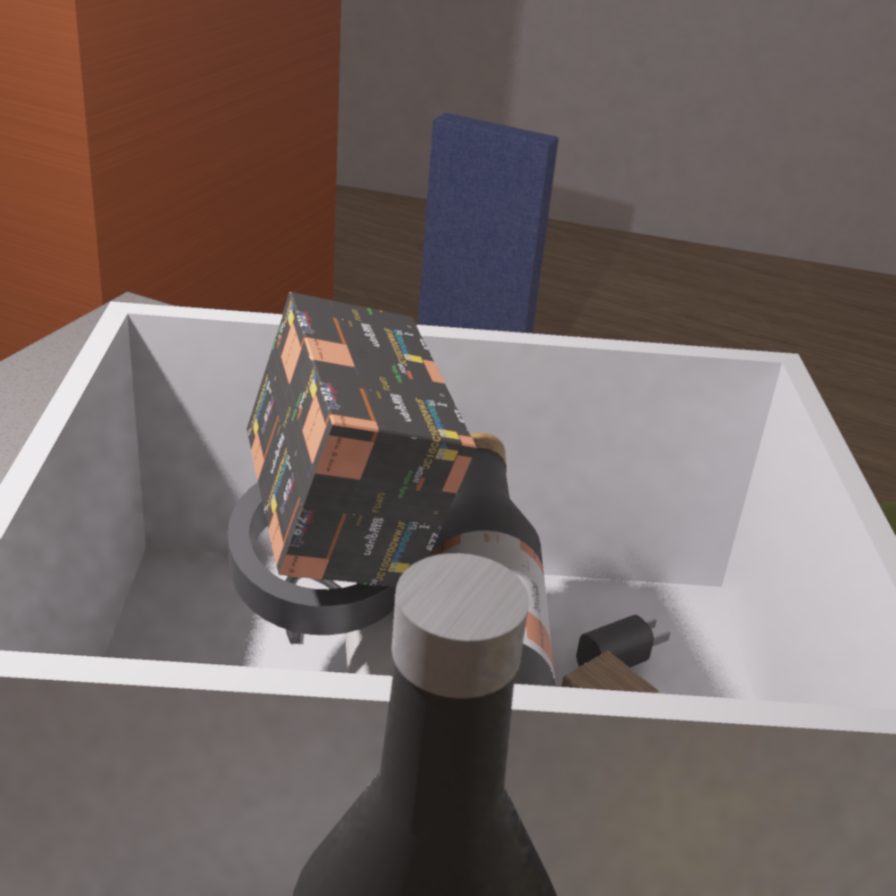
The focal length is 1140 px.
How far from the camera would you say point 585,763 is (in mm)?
422

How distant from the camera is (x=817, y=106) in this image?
3510mm

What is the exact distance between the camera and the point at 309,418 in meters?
0.51

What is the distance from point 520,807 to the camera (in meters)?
0.44

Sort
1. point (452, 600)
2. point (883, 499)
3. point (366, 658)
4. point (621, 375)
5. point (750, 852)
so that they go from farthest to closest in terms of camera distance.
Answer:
point (883, 499)
point (621, 375)
point (366, 658)
point (750, 852)
point (452, 600)

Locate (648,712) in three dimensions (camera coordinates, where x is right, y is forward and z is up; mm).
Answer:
(72, 411, -96)

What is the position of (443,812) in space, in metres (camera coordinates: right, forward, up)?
(-0.001, 0.271, -0.087)

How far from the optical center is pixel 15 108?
4.256 ft

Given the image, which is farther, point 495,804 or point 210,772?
point 210,772

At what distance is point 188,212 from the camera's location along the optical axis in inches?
58.64

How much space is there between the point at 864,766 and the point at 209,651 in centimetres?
37.5

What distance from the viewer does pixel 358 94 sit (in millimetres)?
3828

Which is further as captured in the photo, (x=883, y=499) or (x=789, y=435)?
(x=883, y=499)

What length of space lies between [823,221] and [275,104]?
8.383 ft

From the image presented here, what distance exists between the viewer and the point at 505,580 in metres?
0.26

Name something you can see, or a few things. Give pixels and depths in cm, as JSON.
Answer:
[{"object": "box", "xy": [354, 443], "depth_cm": 48.3}]

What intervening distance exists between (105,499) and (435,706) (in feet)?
1.36

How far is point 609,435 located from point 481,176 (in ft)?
6.27
